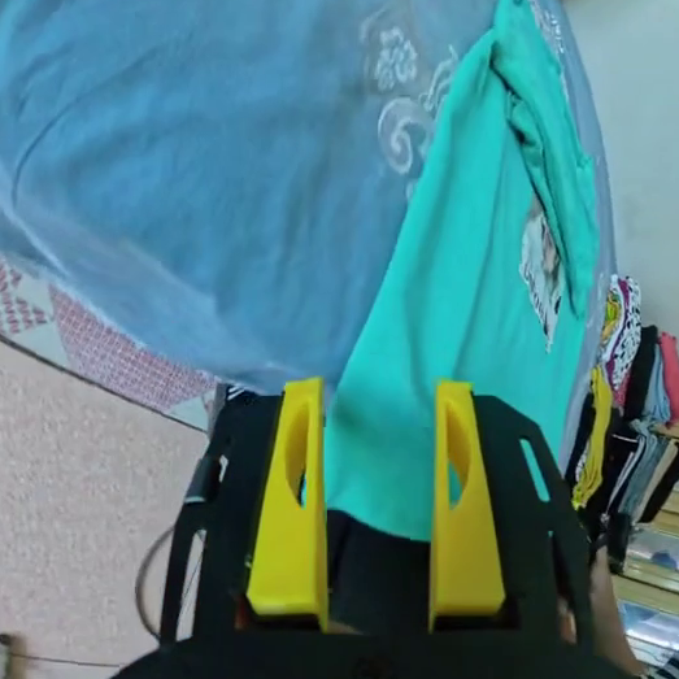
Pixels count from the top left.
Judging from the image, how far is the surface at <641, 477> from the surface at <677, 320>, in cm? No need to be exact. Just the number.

86

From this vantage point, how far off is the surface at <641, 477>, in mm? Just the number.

1134

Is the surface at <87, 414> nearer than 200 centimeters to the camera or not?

Yes.

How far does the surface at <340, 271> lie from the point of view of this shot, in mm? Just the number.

223

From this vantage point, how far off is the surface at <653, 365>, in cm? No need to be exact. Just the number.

131

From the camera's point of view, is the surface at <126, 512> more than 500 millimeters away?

Yes.

